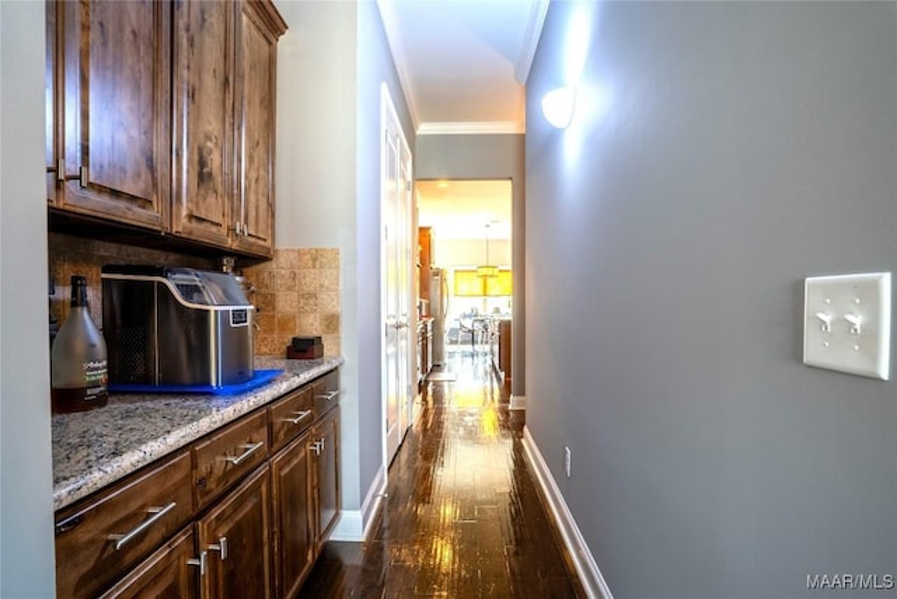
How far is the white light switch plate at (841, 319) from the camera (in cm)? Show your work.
Edges: (850, 273), (850, 374)
Actual size ≈ 12.7 cm
Size in pixels = 374 - 273 = 101 px
Focal length ≈ 430 px
Depth = focal length * actual size / size in pixels = 430 * 12.7 / 101 = 54.1 cm
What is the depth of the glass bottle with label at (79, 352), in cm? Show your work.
Edges: (80, 275), (79, 411)
Actual size ≈ 33.1 cm
Size in pixels = sqrt((80 - 79)^2 + (411 - 275)^2) = 136 px
Depth = focal length * actual size / size in pixels = 430 * 33.1 / 136 = 104.7 cm
